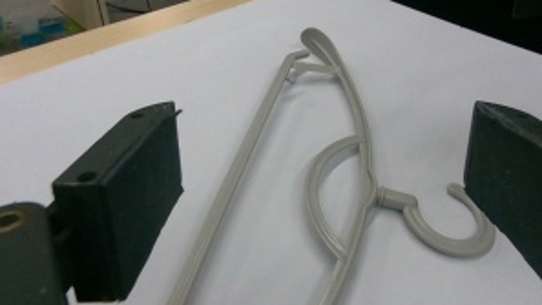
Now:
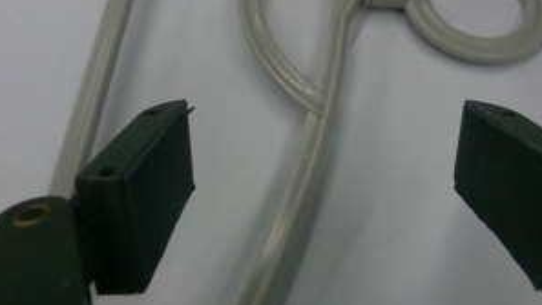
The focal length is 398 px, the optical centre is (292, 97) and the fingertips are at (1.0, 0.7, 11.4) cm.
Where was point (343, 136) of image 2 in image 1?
[356, 282]
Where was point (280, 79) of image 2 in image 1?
[322, 235]
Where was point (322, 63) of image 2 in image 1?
[349, 232]
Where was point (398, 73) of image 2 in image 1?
[395, 251]
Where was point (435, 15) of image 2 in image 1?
[420, 218]
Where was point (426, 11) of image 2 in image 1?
[415, 215]
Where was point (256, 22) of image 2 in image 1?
[312, 199]
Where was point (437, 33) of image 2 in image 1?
[421, 230]
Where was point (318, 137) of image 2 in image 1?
[342, 277]
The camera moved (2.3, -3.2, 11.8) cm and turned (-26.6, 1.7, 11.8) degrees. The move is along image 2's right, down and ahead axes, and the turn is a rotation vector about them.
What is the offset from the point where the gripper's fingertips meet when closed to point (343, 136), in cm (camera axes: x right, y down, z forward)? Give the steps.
Match in image 1: (356, 282)
Lens distortion: small
Without the rotation = (356, 282) rotated by (26.6, -1.7, -11.8) degrees = (354, 72)
Shift in y = 72 - 136 = -64 px
Pixels from centre = 72 - 97 = -25 px
Depth = (focal length · move down - pixels from centre · move ahead) / shift = (398 · (-3.2) - (-25) · 11.8) / (-64) = (-1273.6 - (-295)) / (-64) = -978.6 / (-64) = 15.3 cm
Right of the camera = (x - centre x) · depth / focal length = (343 - 292) · 15.3 / 398 = 2.0 cm
Down from the camera = (y - centre y) · depth / focal length = (136 - 97) · 15.3 / 398 = 1.5 cm
Offset = (right, down, depth) - fingertips = (2.0, 1.5, 15.3) - (1.0, 0.7, 11.4) = (1.0, 0.8, 3.9) cm
Between the fingers? no
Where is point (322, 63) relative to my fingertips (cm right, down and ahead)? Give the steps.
Match in image 1: (349, 232)
Lens distortion: small, but the shift is too small to rely on once the turn is undone
Estimated depth ≈ 16.6 cm
Right of the camera = (x - centre x) · depth / focal length = (322 - 292) · 16.6 / 398 = 1.3 cm
Down from the camera = (y - centre y) · depth / focal length = (63 - 97) · 16.6 / 398 = -1.4 cm
Offset = (right, down, depth) - fingertips = (1.3, -1.4, 16.6) - (1.0, 0.7, 11.4) = (0.3, -2.1, 5.2) cm
Between the fingers? no
